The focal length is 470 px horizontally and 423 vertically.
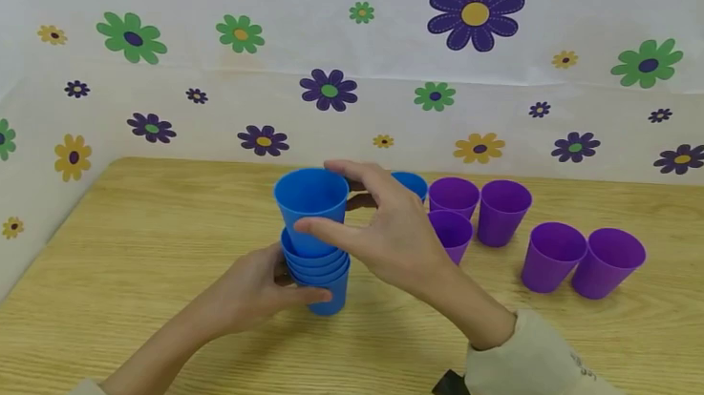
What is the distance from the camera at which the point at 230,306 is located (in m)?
0.42

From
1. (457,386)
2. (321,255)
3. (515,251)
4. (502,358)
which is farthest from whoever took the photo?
(515,251)

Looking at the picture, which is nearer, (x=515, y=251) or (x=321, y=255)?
(x=321, y=255)

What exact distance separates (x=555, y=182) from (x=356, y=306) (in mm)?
358

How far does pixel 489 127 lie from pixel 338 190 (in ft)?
0.93

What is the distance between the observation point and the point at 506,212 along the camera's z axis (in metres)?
0.55

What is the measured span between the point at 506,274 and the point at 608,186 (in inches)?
9.67

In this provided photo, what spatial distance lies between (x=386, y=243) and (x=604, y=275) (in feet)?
0.94

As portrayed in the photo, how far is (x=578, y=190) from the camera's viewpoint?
0.65 m

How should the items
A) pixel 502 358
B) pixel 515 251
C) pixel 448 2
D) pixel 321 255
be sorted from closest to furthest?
pixel 502 358 < pixel 321 255 < pixel 448 2 < pixel 515 251

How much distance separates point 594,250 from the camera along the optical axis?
47.7 cm

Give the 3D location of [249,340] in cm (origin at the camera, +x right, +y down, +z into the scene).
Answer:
(-10.8, 16.9, 51.3)

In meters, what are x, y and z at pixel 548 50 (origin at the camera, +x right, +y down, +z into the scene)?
(0.221, -0.184, 0.509)

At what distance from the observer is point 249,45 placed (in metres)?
0.56

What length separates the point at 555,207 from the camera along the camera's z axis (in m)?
0.63

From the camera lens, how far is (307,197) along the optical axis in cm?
41.8

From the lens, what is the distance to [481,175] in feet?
2.24

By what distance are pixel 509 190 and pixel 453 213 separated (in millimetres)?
86

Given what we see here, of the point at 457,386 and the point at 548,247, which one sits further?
the point at 548,247

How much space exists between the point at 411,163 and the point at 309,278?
294mm

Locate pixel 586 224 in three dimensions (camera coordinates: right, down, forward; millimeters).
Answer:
(317, 41, 608)

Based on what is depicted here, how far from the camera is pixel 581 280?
0.51 metres

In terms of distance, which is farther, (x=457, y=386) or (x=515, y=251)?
(x=515, y=251)
